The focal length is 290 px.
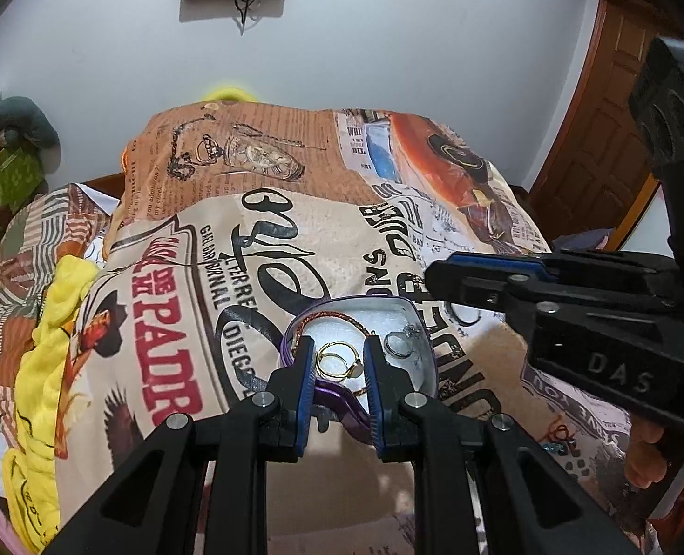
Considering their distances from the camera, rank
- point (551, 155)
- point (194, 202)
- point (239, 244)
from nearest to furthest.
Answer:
point (239, 244), point (194, 202), point (551, 155)

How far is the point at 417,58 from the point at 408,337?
1.392 meters

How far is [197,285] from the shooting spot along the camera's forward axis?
0.636 ft

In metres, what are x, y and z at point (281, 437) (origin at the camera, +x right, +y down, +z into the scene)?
(-0.017, 0.044, 0.068)

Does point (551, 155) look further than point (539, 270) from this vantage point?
Yes

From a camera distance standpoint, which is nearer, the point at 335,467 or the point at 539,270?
the point at 539,270

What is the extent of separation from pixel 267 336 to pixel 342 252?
105 mm

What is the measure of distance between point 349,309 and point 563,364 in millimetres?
155

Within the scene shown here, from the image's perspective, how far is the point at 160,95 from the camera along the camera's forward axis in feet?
2.750

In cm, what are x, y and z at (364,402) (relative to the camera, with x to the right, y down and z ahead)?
(1.4, 7.4, 15.9)

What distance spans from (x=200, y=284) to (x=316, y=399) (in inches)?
4.63

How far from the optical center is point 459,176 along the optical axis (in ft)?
1.760

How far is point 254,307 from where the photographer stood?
0.658ft

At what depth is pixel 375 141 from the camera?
578 millimetres

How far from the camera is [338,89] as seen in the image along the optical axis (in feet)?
3.560

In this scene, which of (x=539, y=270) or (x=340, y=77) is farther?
(x=340, y=77)

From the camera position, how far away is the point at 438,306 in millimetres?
252

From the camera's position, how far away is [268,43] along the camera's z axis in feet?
2.754

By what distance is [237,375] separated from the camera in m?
0.171

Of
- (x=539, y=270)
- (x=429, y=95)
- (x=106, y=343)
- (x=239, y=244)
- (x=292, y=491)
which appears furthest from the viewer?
(x=429, y=95)

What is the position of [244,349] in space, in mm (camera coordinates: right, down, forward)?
(-67, 50, 184)

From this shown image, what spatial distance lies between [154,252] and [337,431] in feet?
0.711

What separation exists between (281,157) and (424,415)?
0.439m
